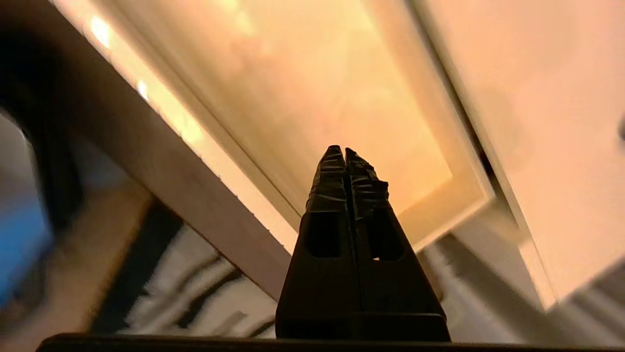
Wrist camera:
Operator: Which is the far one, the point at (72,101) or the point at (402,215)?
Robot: the point at (72,101)
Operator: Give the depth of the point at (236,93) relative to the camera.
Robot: 33.5cm
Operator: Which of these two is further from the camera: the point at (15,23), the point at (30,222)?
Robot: the point at (15,23)
